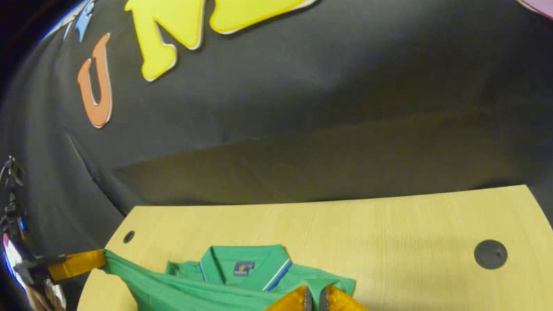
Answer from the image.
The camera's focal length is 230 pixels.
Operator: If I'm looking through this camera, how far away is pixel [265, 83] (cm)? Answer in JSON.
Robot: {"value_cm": 27.9}
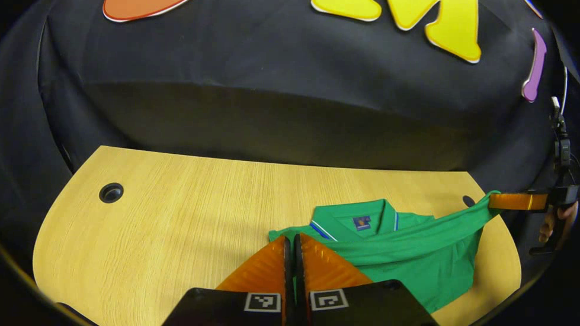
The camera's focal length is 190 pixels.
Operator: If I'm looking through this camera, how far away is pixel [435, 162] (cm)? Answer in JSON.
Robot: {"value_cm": 41.5}
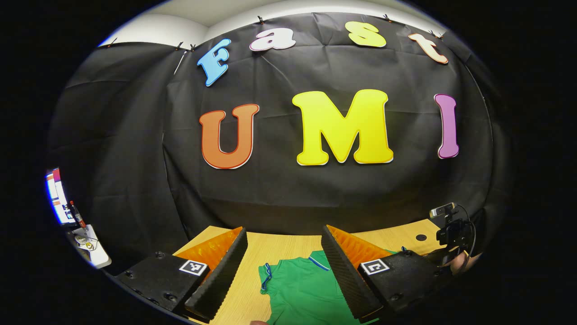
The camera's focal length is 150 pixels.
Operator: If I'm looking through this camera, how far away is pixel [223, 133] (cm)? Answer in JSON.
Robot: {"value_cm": 49.5}
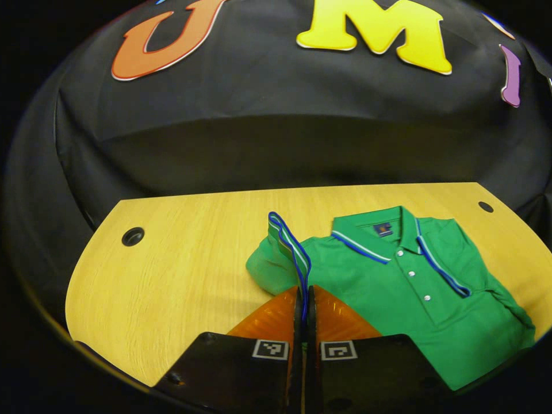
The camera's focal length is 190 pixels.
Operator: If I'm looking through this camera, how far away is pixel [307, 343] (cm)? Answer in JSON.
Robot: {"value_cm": 6.7}
